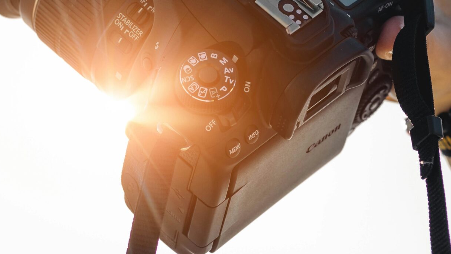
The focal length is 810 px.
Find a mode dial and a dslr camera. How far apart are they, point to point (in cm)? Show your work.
Mode dial: at (207, 81), depth ~ 24.6 cm
Dslr camera: at (191, 25), depth ~ 26.4 cm
Offset across the image ~ 1.8 cm
Depth offset = 26.4 - 24.6 = 1.8 cm
Straight-line distance = sqrt(offset across the image**2 + depth offset**2) = sqrt(1.8**2 + 1.8**2) = 2.5 cm
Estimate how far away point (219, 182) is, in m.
0.250
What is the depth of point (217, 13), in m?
0.261
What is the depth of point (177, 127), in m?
0.250
